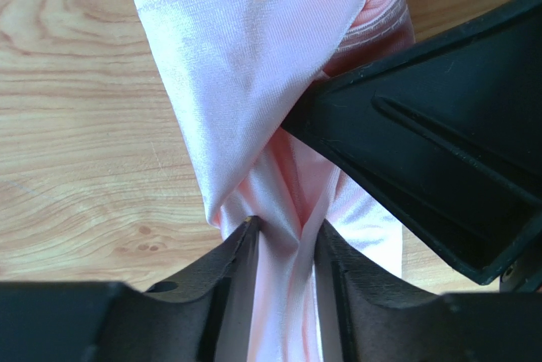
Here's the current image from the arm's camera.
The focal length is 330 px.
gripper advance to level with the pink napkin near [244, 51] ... 2 cm
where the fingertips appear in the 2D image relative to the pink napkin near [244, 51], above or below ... Below
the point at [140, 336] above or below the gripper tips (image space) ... Below
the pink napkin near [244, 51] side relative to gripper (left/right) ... Left
